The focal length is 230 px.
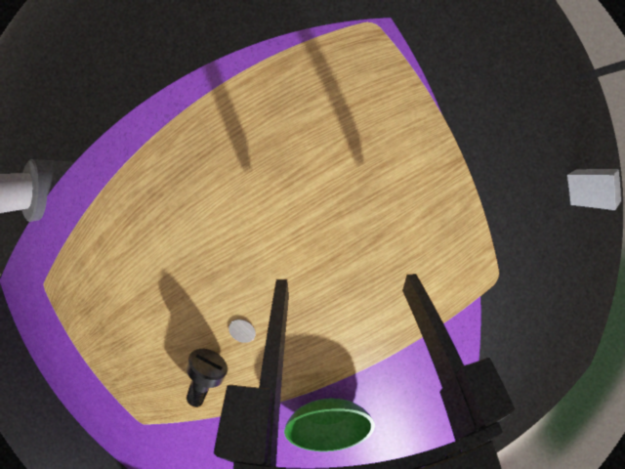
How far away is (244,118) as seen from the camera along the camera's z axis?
157mm

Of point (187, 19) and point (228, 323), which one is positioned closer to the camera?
point (228, 323)

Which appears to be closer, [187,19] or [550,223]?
[187,19]

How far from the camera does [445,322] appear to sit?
0.621ft

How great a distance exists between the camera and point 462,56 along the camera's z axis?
0.817 meters

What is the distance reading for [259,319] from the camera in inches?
7.21

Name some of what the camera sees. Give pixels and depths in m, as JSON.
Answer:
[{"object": "coin", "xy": [242, 330], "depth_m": 0.183}, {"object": "bowl", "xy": [328, 425], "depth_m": 0.204}, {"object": "bolt", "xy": [204, 373], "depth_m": 0.155}]

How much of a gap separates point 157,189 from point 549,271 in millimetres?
2107

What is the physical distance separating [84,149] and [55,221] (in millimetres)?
1370

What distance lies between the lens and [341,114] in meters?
0.159

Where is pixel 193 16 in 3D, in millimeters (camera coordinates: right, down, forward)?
(-671, -1234, 750)

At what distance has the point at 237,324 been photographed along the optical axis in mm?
182

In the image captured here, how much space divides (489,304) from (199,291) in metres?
1.496

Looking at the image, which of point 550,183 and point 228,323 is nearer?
point 228,323

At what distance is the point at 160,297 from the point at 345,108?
231 mm

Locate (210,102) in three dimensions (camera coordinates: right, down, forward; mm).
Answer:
(-83, -108, 154)

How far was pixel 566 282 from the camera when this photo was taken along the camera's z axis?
1.072 m

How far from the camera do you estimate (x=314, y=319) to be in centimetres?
18.4
